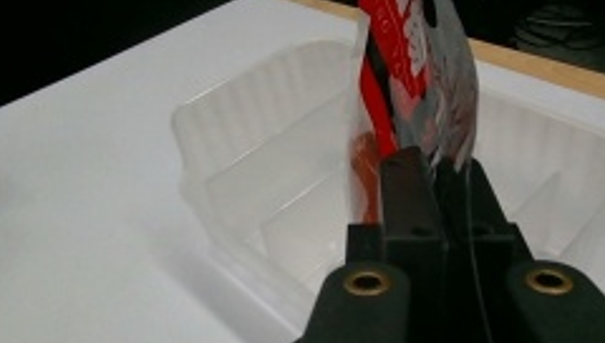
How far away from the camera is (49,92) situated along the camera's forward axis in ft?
1.894

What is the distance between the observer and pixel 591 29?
1.738m

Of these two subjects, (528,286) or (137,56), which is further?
(137,56)

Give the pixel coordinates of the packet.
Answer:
(419, 41)

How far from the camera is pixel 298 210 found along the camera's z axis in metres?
0.310

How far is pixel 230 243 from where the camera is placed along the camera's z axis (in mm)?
327

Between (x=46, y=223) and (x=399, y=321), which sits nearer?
(x=399, y=321)

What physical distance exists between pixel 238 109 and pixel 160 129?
15.3cm

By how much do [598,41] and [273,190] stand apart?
1710mm

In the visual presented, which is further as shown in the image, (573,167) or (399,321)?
(573,167)

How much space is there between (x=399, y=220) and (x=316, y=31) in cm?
53.6

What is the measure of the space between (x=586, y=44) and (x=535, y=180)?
1658 millimetres

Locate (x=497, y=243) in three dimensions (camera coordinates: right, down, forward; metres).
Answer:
(0.028, 0.010, 0.077)

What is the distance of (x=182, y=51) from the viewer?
0.604 m

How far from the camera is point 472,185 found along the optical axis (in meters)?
0.091

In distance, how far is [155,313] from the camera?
0.342 m

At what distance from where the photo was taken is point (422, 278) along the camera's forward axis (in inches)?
3.00

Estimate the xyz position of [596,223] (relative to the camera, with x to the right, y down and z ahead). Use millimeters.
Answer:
(128, 23, 225)
